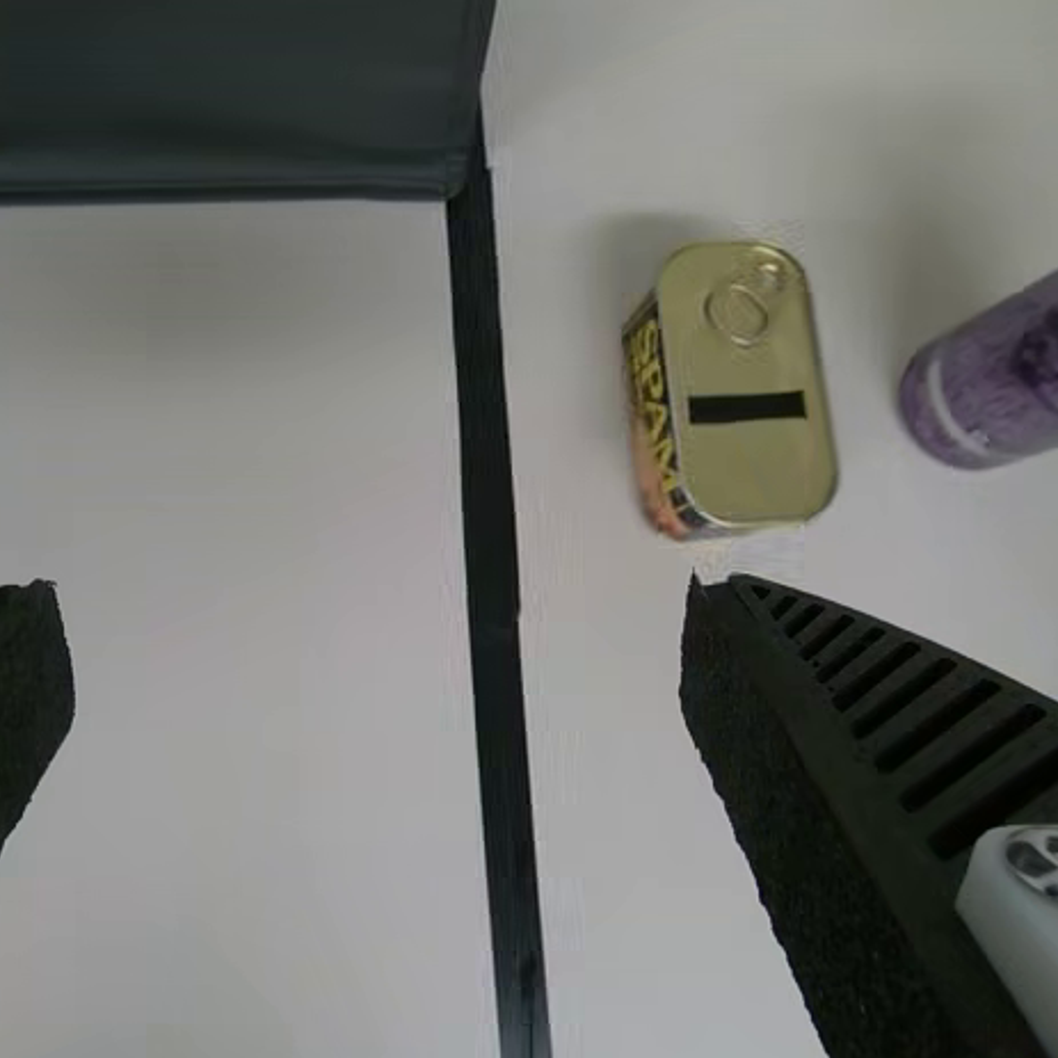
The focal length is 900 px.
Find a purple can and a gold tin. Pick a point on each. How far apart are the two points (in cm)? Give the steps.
Purple can: at (1034, 369), depth: about 29.4 cm
Gold tin: at (764, 412), depth: about 30.8 cm
Difference in the image plane: about 8.6 cm
Depth difference = 30.8 - 29.4 = 1.4 cm
Distance = sqrt(difference in the image plane^2 + depth difference^2) = sqrt(8.6^2 + 1.4^2) = 8.7 cm
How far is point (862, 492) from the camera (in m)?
0.356
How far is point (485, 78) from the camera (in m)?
0.363
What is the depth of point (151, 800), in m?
0.310
